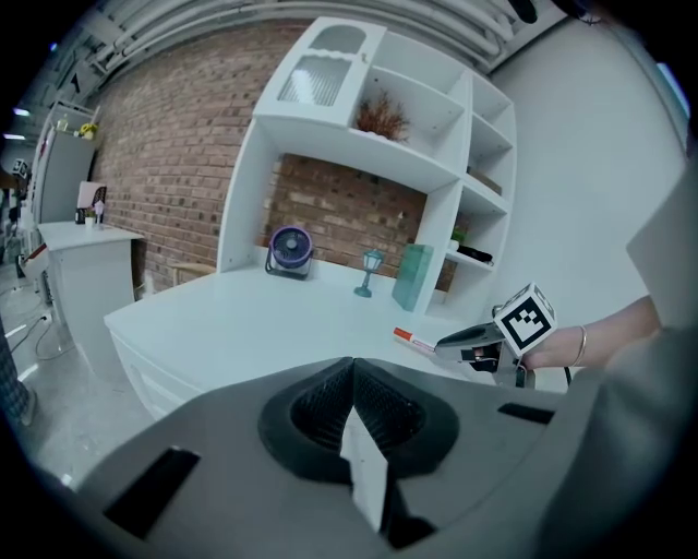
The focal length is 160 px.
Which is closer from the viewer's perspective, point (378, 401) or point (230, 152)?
point (378, 401)

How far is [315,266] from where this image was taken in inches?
27.34

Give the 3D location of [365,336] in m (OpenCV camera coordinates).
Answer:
(0.031, 0.131, 0.349)

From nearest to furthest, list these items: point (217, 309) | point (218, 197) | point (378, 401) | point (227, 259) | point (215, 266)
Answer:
point (378, 401) → point (217, 309) → point (227, 259) → point (218, 197) → point (215, 266)

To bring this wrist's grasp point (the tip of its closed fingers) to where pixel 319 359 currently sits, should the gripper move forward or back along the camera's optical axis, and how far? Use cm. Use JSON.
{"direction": "forward", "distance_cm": 13.2}

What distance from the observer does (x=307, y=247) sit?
59.3cm

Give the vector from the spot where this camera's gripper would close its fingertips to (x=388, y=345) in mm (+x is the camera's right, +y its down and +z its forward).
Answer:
(72, 94, 224)

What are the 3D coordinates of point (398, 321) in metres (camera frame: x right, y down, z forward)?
(0.141, 0.133, 0.474)

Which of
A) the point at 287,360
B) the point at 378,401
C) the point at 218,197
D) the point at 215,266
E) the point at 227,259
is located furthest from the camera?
the point at 215,266

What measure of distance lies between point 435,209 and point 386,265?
353 millimetres

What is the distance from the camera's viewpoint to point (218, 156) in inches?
23.05

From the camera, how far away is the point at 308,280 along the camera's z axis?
2.123 feet

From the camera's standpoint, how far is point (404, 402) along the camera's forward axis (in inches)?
2.25

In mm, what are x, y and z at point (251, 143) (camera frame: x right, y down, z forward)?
(-313, -417, 383)

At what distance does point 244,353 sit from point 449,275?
0.952m

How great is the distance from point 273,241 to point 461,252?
2.394ft

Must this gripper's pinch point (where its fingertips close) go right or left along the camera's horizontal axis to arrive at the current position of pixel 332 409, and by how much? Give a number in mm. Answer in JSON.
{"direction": "left", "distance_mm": 18}

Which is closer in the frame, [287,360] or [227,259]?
[287,360]

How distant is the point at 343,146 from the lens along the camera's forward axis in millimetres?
479

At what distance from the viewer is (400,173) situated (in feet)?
1.854

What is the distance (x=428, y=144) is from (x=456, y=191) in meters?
0.372

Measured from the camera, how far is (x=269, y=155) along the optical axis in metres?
0.521

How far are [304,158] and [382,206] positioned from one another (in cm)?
43.1

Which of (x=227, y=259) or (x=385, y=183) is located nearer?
(x=227, y=259)

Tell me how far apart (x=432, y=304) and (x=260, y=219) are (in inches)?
34.63

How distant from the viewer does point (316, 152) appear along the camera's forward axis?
55.1 cm

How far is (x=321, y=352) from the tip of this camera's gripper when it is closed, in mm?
180
